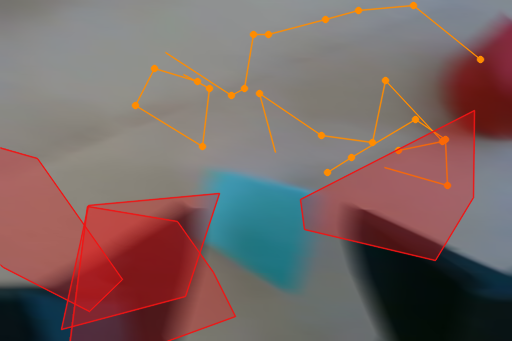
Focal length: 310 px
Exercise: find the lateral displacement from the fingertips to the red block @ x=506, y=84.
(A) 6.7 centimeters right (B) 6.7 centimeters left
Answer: (A) 6.7 centimeters right
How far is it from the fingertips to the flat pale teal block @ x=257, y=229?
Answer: 0.8 centimeters
